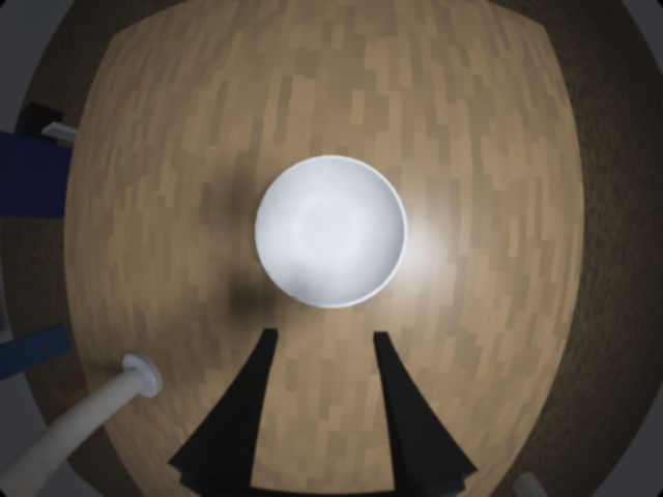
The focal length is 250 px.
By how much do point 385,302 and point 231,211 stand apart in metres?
0.230

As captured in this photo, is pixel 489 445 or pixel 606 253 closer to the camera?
pixel 489 445

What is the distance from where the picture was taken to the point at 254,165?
30.8cm

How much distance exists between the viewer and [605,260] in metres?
0.880

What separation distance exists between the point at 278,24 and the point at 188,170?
27.8cm

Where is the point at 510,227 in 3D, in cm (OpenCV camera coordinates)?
(24.7, -2.9, 29.2)

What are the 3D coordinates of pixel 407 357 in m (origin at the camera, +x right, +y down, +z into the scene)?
(0.102, 0.147, 0.310)

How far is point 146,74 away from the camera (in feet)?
1.017

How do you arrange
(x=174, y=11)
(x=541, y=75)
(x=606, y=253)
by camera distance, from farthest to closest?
1. (x=606, y=253)
2. (x=174, y=11)
3. (x=541, y=75)

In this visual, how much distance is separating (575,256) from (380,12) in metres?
0.512

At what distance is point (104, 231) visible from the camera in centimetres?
33.1

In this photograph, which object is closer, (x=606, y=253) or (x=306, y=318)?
(x=306, y=318)

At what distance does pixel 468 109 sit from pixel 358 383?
41.5 cm

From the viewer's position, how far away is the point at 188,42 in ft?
0.992

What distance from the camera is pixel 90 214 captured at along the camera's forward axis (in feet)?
1.089

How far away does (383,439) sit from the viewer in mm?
321

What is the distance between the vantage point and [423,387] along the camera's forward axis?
312 mm
